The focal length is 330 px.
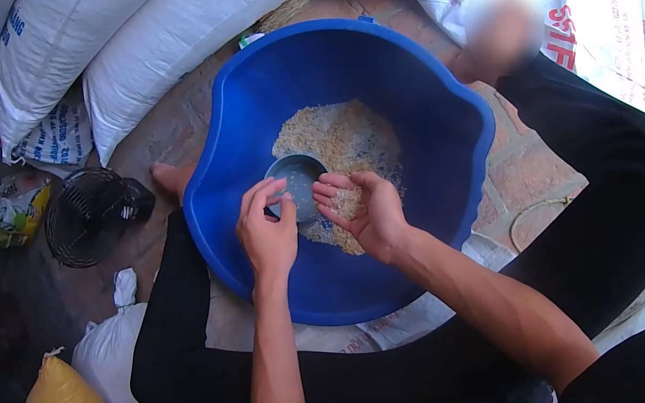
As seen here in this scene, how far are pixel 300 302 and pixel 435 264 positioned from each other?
0.798ft

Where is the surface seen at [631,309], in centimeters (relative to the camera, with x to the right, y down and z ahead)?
(60.6, 19.0, 40.9)

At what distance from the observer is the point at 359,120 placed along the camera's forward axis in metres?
0.622

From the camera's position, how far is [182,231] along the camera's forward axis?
572 millimetres

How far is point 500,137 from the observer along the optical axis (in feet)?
1.877

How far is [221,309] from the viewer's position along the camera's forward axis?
2.228ft

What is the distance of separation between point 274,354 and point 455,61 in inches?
23.29

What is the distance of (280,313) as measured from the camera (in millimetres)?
406

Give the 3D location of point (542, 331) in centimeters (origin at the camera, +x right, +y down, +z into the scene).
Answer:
(21.5, 12.2, 25.4)

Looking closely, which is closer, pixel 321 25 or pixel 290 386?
pixel 290 386

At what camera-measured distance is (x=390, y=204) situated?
38.4cm

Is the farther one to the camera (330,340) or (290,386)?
(330,340)

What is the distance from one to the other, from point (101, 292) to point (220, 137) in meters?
0.732

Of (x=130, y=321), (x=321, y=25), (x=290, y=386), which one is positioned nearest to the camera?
(x=290, y=386)

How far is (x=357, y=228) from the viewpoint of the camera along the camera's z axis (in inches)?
17.67

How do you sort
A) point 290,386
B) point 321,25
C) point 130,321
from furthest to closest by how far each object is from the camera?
1. point 130,321
2. point 321,25
3. point 290,386

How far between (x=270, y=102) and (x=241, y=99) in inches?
3.15

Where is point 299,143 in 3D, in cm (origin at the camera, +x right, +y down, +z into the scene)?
(-4.6, -11.4, 64.9)

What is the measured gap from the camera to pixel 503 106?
0.567 meters

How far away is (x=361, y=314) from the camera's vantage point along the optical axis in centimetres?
46.1

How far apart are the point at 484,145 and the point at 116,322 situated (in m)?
0.797

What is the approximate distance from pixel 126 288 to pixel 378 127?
66.6 cm
